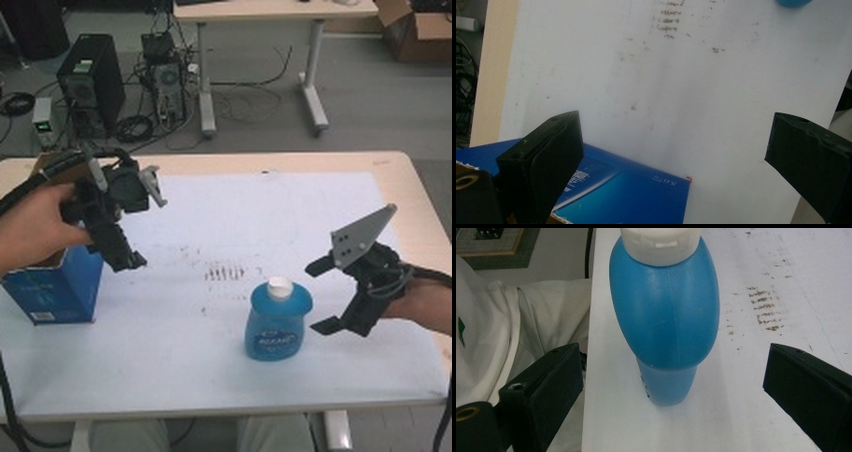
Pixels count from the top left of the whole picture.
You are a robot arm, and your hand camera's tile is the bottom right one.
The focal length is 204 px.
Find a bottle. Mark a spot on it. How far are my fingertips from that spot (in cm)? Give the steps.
Where the fingertips would meet: at (669, 351), depth ~ 11.2 cm
Bottle: at (666, 307), depth ~ 8.4 cm
Forward = object depth - fingertip depth = 8.4 - 11.2 = -2.8 cm
Right of the fingertips ~ -0.4 cm
Down from the fingertips ~ -2.0 cm
Distance = sqrt(forward**2 + right**2 + down**2) = sqrt((-2.8)**2 + (-0.4)**2 + (-2.0)**2) = 3.5 cm
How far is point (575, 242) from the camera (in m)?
1.290
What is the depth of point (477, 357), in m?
0.330
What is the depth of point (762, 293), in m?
0.283
